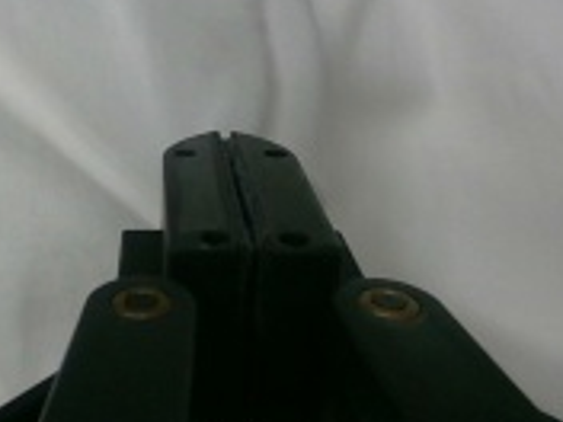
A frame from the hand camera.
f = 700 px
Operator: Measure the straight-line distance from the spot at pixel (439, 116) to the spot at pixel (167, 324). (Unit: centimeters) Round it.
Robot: 13 cm
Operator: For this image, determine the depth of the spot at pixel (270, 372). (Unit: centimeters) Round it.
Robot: 8 cm
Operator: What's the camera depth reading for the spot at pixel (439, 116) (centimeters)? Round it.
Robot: 19 cm
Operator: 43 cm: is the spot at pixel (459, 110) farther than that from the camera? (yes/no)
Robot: No
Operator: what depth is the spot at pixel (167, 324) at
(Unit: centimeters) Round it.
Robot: 7 cm
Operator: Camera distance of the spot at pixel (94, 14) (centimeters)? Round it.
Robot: 18 cm
